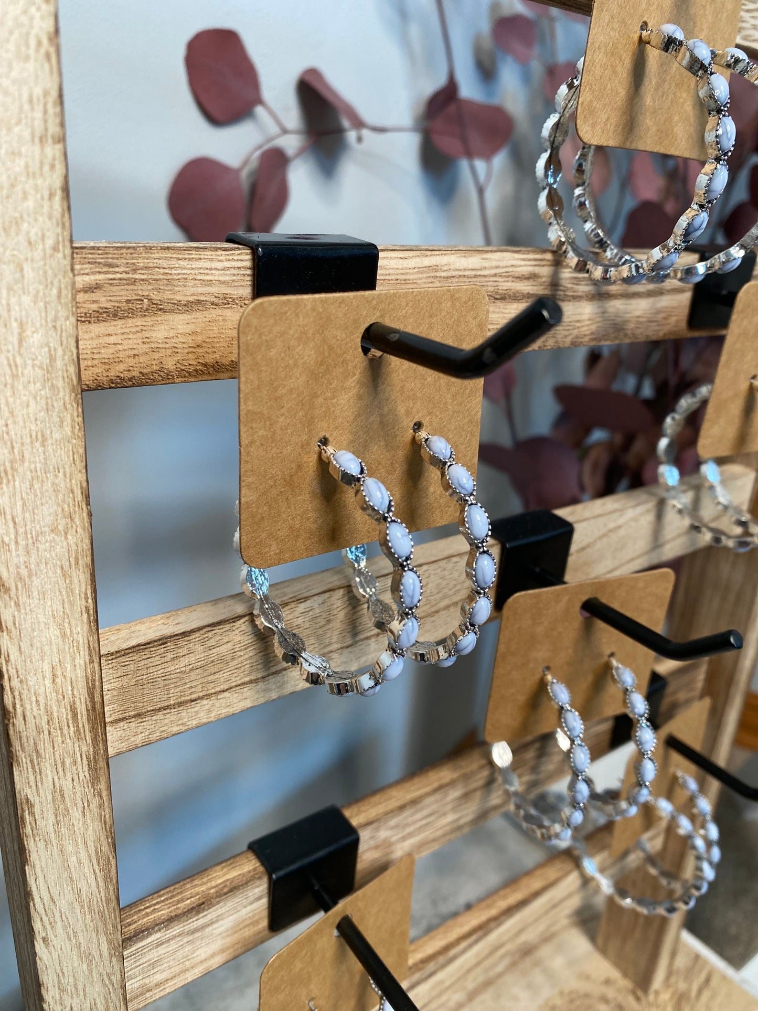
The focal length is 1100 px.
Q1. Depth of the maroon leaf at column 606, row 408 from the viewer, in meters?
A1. Its depth is about 0.348 m.

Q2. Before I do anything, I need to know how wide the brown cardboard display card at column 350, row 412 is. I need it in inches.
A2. About 2.0 in, judging by the image.

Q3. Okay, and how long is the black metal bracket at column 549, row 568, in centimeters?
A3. Roughly 6.4 cm.

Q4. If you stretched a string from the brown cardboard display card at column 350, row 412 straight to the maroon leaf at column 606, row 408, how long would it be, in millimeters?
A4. Estimated: 169 mm.

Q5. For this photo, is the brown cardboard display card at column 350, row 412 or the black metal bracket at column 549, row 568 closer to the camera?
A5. The brown cardboard display card is the nearer one.

